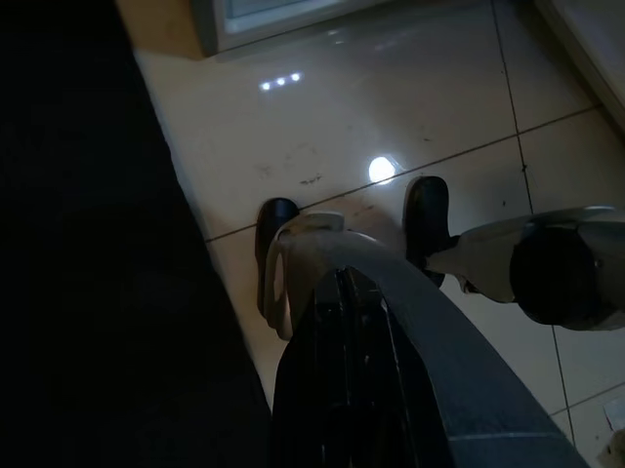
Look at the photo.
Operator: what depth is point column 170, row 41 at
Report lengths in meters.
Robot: 0.542
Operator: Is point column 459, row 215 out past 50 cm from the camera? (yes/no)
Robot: Yes
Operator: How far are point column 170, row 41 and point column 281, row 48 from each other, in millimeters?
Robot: 156
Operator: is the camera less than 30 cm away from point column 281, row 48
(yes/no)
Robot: No
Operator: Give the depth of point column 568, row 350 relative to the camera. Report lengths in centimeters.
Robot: 72.5
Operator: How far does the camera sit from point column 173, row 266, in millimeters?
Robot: 573
